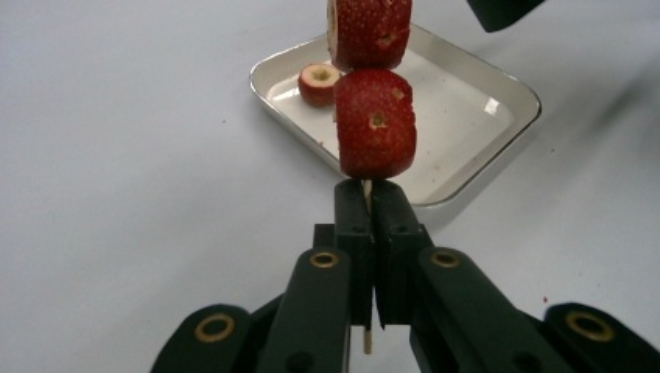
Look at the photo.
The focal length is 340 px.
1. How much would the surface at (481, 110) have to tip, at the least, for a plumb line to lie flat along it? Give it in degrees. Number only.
89
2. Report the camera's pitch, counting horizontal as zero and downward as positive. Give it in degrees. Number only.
52
